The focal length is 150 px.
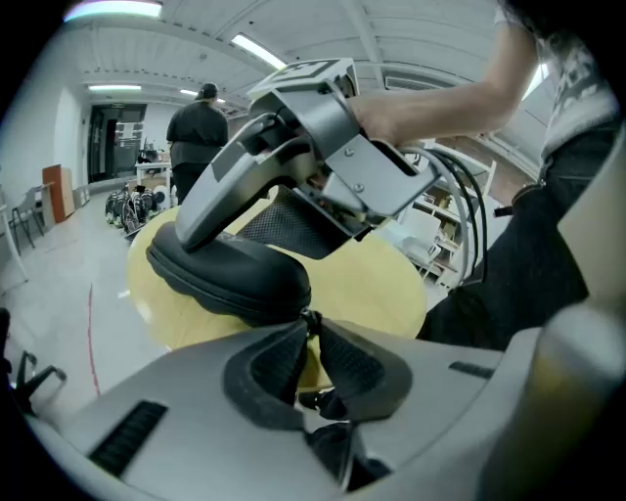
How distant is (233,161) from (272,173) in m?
0.029

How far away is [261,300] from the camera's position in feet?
0.355

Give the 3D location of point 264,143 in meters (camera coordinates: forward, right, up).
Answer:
(0.100, -0.039, 0.083)

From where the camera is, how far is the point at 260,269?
4.28 inches

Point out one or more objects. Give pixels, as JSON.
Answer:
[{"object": "black glasses case", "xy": [230, 276]}]

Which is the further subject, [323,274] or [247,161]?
[323,274]

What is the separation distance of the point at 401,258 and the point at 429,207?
2.030 meters

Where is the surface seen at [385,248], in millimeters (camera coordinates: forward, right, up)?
(363, 189, -1)

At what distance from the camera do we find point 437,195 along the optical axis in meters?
1.877

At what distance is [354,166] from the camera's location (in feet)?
0.313

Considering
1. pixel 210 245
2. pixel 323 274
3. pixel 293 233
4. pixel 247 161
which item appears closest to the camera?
pixel 247 161

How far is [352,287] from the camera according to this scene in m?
0.192

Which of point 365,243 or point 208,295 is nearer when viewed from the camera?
point 208,295

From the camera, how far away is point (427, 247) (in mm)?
1598

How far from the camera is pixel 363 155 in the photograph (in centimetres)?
9.4

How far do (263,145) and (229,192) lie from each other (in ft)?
0.158

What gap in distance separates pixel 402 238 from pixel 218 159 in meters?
1.152

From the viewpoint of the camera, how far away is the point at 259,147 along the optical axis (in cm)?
10.0
